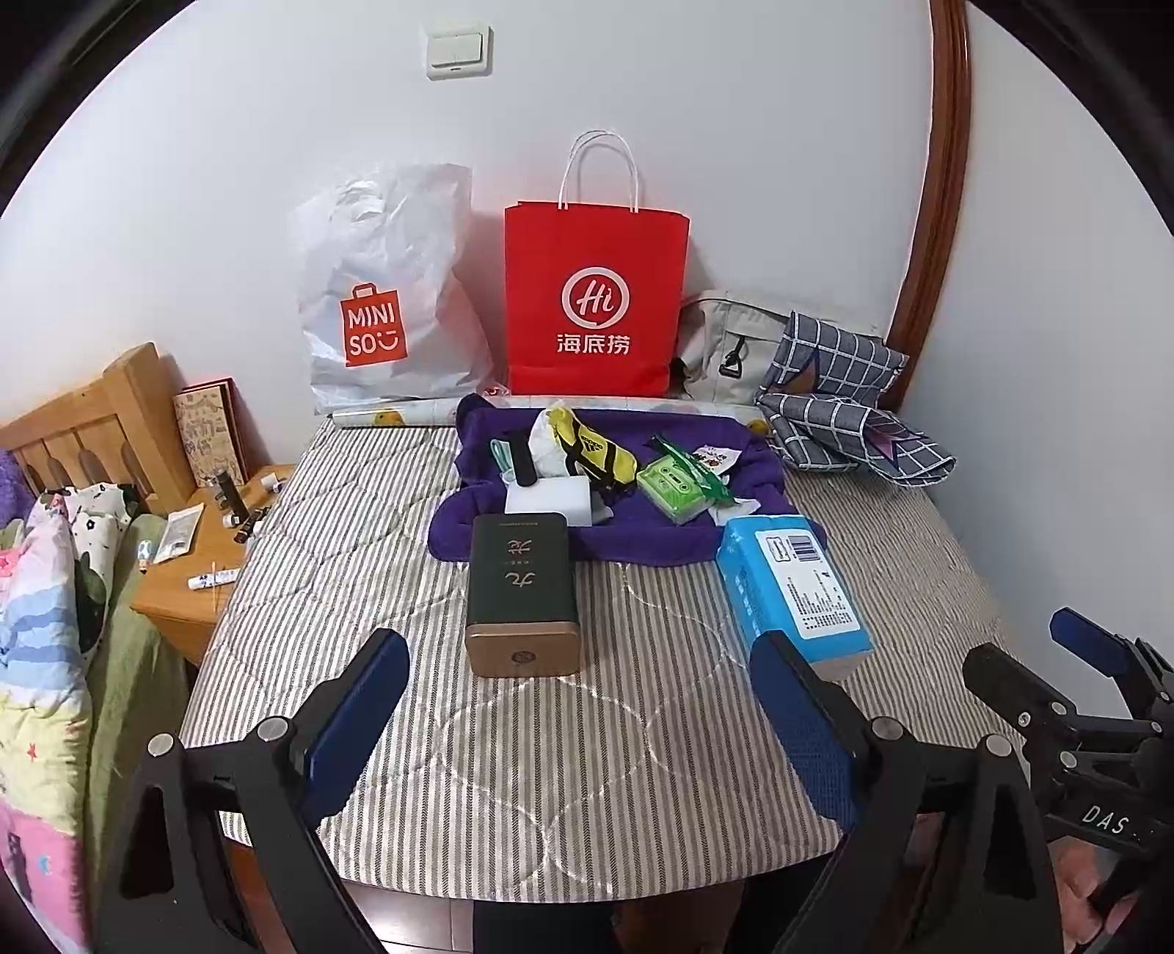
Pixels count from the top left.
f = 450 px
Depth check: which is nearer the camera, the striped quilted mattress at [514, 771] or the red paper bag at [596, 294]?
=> striped quilted mattress
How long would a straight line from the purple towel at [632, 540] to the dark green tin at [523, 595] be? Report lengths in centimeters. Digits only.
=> 13.2
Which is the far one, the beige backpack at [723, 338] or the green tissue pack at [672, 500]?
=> beige backpack
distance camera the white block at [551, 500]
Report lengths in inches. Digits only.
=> 16.5
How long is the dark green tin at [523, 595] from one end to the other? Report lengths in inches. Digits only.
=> 5.2
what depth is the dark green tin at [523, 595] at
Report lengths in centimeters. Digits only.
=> 31.5
